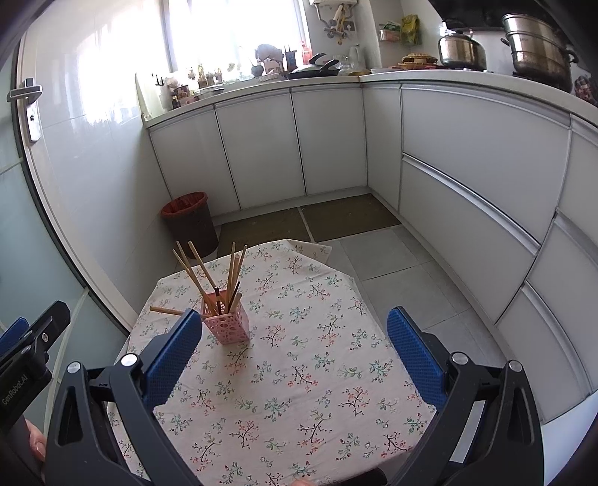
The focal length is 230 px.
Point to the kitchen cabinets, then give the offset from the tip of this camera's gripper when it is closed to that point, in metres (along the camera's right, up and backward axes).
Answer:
(262, 149), offset (-0.179, 0.565, -1.035)

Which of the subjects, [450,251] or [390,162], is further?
[390,162]

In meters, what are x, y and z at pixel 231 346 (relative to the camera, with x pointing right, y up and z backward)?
(-0.137, -0.216, -0.456)

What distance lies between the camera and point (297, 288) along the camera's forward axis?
0.567m

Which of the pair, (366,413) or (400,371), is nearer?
(366,413)

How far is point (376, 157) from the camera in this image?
1.158m

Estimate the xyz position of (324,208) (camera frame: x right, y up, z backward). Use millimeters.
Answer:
(183, 238, -1393)

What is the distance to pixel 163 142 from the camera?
102.2cm

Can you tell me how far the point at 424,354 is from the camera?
7.4 cm

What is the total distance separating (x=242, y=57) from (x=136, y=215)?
1391mm

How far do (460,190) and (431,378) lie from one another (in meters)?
0.765

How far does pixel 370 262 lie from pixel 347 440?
0.784 metres

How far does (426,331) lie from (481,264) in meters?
0.293

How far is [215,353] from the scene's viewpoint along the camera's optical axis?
44.4 centimetres

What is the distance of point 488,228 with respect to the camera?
505 millimetres

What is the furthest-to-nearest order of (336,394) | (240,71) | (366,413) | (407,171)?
(240,71)
(407,171)
(336,394)
(366,413)

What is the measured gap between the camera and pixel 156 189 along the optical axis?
1040mm

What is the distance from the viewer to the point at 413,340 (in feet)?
0.273
